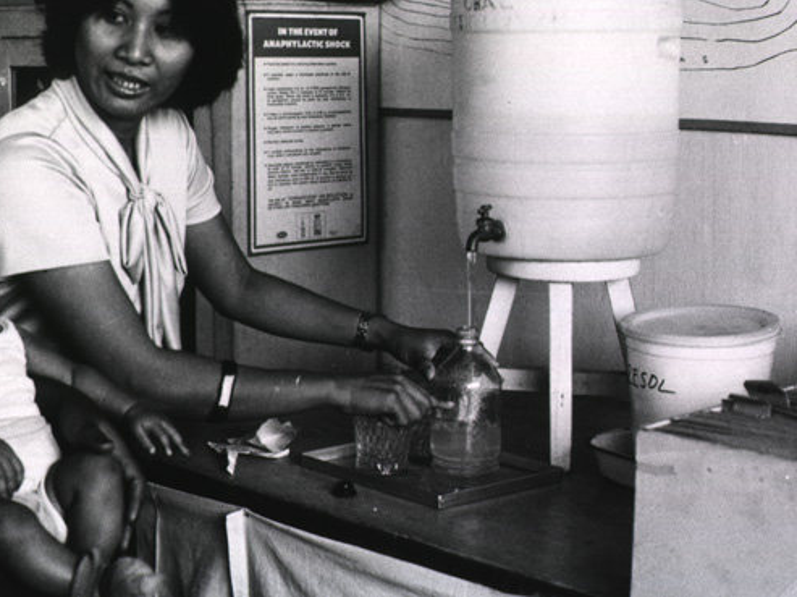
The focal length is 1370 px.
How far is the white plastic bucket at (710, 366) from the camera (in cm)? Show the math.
Endpoints: (619, 329), (781, 329)
Physical size: about 24.9 cm
Size in pixels = 781 - 619 = 162 px
Distance from the camera = focal length * physical size / size in pixels = 1370 * 24.9 / 162 = 210.6 cm
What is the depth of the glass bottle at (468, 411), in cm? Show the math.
Endpoints: (466, 326), (464, 476)
Physical size: about 25.1 cm
Size in pixels = sqrt((466 - 464)^2 + (476 - 326)^2) = 150 px
Distance from the camera = focal length * physical size / size in pixels = 1370 * 25.1 / 150 = 229.2 cm
